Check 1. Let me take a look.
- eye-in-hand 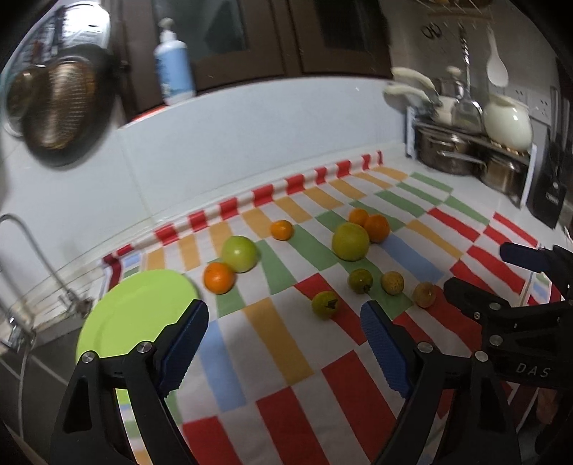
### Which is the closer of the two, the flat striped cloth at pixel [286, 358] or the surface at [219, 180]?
the flat striped cloth at pixel [286, 358]

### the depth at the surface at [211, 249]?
14.1 inches

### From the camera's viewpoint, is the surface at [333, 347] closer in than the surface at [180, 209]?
yep

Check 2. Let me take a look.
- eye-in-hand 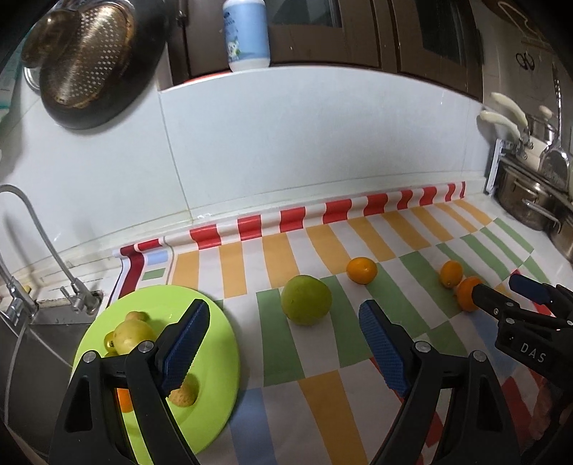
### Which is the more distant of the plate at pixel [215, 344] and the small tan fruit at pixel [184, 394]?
the plate

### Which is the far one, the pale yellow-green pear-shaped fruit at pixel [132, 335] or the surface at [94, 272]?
the surface at [94, 272]

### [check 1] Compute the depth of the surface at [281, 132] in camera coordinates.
16.7 inches

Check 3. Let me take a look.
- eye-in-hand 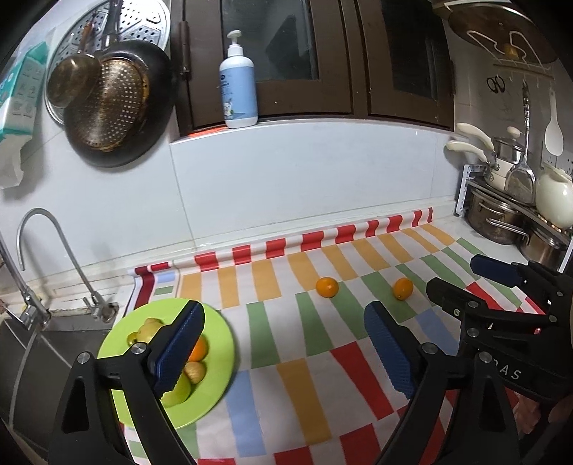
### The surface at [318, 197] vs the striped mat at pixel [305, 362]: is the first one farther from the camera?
yep

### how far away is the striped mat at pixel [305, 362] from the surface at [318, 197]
11.8 inches

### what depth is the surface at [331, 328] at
10.8 inches

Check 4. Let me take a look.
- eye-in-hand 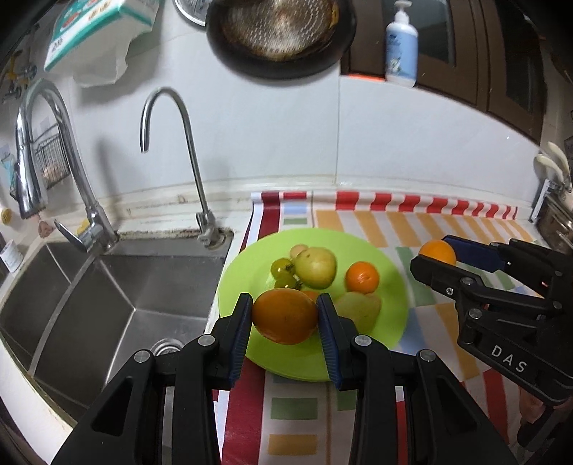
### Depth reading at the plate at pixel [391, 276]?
9.9 inches

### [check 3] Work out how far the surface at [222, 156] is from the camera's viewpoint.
13.7 inches

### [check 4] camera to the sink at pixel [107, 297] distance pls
14.7 inches

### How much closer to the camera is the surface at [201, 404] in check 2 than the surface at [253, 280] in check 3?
9.6 inches

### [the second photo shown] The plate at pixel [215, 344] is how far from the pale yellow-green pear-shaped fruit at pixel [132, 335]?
3.3 inches

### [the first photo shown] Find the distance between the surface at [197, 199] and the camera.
16.2 inches

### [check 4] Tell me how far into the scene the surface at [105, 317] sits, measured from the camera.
14.1 inches

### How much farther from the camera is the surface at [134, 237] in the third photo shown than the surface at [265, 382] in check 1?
7.6 inches

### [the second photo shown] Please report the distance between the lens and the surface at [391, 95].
11.0 inches

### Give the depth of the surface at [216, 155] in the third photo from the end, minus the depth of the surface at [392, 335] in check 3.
8.2 inches

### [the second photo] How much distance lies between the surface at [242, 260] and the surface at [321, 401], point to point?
8.3 inches

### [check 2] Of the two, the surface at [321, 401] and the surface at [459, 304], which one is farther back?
the surface at [459, 304]

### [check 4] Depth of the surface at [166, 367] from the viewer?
2.4 inches

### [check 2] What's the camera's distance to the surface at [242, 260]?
11.9 inches

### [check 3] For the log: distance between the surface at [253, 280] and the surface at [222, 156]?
8.7 inches

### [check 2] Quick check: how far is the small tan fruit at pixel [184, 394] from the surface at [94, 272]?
13.5 inches

